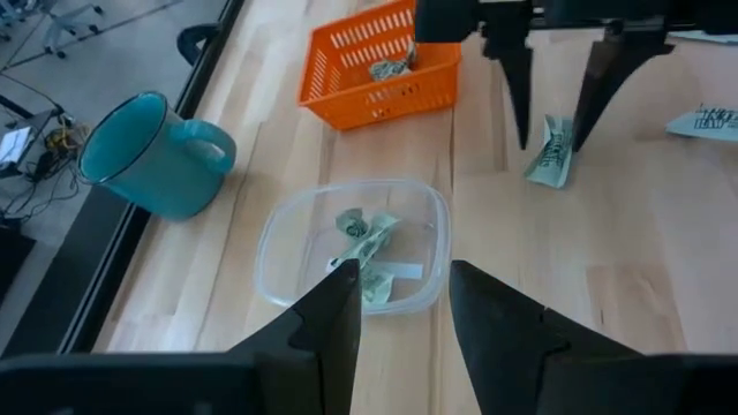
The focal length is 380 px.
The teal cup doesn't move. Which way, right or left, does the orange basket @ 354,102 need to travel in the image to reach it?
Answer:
Left.
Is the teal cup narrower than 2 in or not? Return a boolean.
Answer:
False
